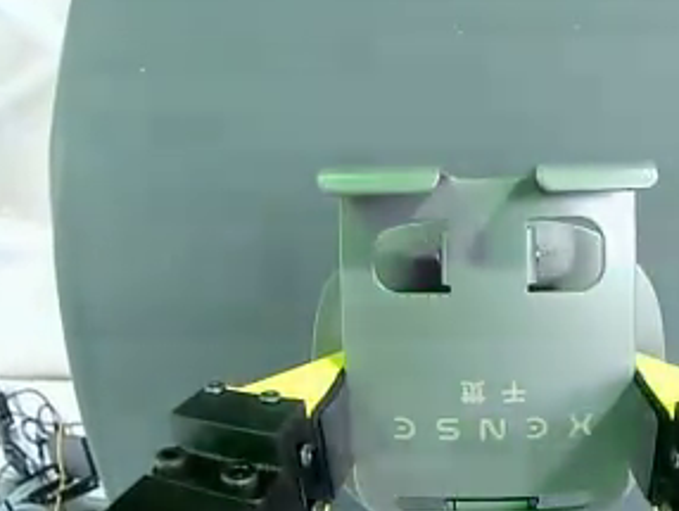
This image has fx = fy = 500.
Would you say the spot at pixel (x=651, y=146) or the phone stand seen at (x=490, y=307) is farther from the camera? spot at pixel (x=651, y=146)
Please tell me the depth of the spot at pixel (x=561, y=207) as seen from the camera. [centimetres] 9
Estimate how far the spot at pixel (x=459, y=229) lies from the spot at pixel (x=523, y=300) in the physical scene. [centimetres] 2
